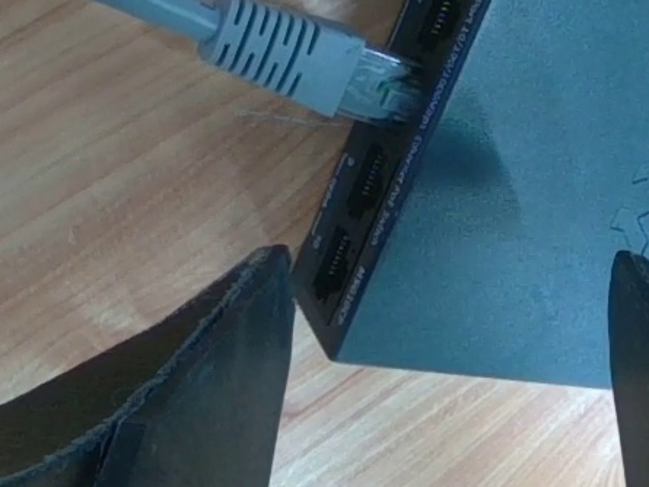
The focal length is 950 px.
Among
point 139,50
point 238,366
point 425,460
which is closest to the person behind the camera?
point 238,366

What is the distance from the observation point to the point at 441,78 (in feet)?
0.477

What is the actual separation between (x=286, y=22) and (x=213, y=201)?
0.131 ft

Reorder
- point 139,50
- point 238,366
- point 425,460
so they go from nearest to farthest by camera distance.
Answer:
1. point 238,366
2. point 139,50
3. point 425,460

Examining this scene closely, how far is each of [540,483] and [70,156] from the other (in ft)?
0.473

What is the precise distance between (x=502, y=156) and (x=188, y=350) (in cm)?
7.0

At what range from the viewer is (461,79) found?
0.145m

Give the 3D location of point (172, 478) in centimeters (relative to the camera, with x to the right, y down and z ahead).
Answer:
(-1.3, 2.1, 9.2)

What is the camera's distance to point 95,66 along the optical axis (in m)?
0.151

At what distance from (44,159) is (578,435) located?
0.146m

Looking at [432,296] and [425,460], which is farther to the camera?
[425,460]

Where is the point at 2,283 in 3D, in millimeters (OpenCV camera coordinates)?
(-52, 6, 163)

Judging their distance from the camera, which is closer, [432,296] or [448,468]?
[432,296]

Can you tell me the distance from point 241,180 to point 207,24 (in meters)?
0.033

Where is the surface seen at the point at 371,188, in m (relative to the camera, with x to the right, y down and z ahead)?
(0.008, -0.009, 0.160)

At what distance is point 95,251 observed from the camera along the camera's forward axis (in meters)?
0.166

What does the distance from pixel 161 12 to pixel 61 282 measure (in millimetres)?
51

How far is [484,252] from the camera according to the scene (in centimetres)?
16.2

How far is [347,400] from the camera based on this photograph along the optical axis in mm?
202

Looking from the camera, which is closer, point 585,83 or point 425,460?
point 585,83

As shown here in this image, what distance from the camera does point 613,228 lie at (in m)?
0.169

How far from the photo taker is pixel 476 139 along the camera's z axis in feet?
0.494

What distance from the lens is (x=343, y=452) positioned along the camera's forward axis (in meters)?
0.208
